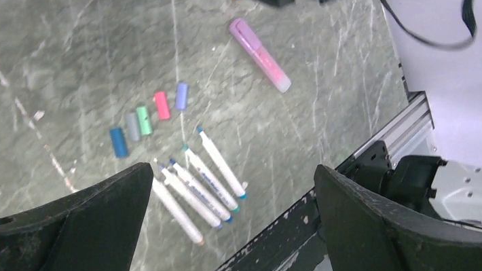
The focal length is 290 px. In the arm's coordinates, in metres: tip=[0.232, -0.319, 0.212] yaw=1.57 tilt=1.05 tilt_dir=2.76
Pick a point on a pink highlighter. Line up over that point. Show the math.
Pink highlighter: pixel (266, 66)
Going straight down, the gripper lands at: (139, 158)
Gap right in the image: about 0.159 m
Gap up in the image: about 0.123 m
Image right, in the arm's axes = (cos(yaw), sin(yaw)) = (cos(1.57), sin(1.57)) = (0.001, 1.000)
Image up, in the arm's axes = (-sin(yaw), cos(yaw)) = (-1.000, 0.001)
Move = gap right * image right + gap up * image up = 0.159 * (0.001, 1.000) + 0.123 * (-1.000, 0.001) = (-0.123, 0.159) m
New position = tip + move = (0.232, -0.319) + (-0.123, 0.159) = (0.109, -0.160) m
Length of the move = sqrt((-0.123)^2 + 0.159^2) = 0.201 m
Lined up before the move (within 0.02 m)? 0.201 >= 0.02, so no
